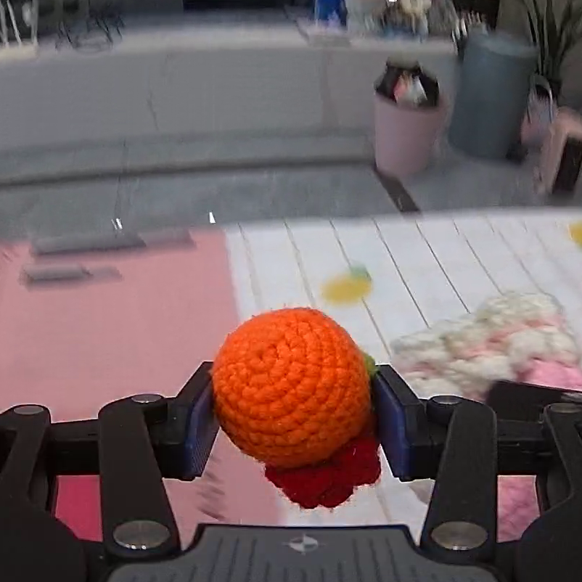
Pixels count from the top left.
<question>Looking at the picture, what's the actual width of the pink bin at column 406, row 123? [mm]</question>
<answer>I'd put it at 196 mm.</answer>
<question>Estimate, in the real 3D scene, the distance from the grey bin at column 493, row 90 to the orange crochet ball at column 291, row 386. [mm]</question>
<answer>I get 1665 mm.</answer>
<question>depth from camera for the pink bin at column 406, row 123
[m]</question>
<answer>The pink bin at column 406, row 123 sits about 1.420 m away.</answer>
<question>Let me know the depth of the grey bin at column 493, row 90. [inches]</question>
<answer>Somewhere near 62.2 in.</answer>
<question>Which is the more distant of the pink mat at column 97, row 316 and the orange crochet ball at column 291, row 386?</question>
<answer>Looks like the pink mat.</answer>
